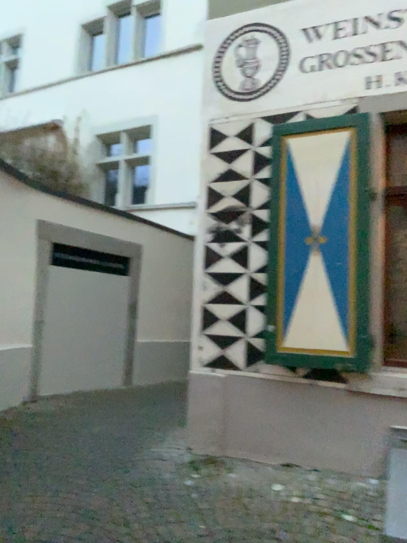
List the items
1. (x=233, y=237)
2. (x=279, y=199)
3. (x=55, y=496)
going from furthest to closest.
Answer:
(x=233, y=237) > (x=279, y=199) > (x=55, y=496)

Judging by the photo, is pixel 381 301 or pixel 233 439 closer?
pixel 381 301

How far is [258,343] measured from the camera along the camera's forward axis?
3.66 meters

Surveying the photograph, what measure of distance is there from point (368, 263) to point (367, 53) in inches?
64.6

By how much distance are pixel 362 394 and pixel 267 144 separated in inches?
82.5

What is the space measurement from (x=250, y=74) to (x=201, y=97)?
499 millimetres

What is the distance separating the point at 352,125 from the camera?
3.46m

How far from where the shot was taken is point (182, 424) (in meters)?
4.48

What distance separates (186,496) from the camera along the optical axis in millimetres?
2943

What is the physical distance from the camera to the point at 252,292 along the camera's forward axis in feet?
12.3

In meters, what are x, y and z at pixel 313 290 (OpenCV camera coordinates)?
(0.84, 0.19, 3.43)

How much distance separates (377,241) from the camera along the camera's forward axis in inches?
130

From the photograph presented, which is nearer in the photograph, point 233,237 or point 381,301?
point 381,301

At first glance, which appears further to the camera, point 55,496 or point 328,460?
point 328,460

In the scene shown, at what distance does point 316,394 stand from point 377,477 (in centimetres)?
67

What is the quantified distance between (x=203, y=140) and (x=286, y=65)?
0.93m

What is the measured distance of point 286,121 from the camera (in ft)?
12.2

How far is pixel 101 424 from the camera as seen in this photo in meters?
4.29

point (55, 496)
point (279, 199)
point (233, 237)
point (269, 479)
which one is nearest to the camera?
point (55, 496)

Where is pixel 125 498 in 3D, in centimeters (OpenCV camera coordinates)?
(-48, 145, 283)

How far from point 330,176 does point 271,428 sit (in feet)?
6.59

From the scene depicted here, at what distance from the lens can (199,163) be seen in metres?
4.16

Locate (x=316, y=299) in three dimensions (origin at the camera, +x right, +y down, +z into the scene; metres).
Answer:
(0.85, 0.25, 3.42)
